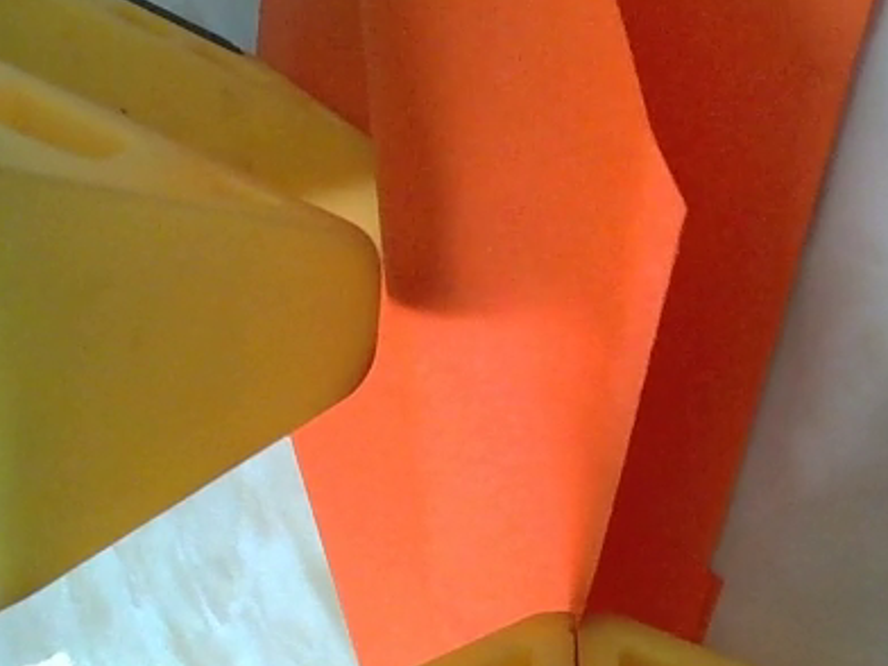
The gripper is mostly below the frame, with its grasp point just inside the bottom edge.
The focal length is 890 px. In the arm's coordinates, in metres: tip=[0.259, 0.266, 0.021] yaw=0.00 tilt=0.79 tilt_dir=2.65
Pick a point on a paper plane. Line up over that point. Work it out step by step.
Paper plane: at (524, 340)
Spot straight below the gripper: (635, 626)
Error right in the image: about -0.012 m
Error up in the image: about 0.033 m
Image right, in the arm's axes = (cos(yaw), sin(yaw)) = (cos(0.00), sin(0.00)) = (1.000, 0.000)
Image up, in the arm's axes = (-sin(yaw), cos(yaw)) = (0.000, 1.000)
Move = error right * image right + error up * image up = -0.012 * (1.000, 0.000) + 0.033 * (0.000, 1.000) = (-0.012, 0.033) m
Target = tip + move = (0.259, 0.266) + (-0.012, 0.033) = (0.247, 0.299) m
Distance to move = sqrt((-0.012)^2 + 0.033^2) = 0.035 m
Lined up already (within 0.02 m)? 0.035 >= 0.02, so no
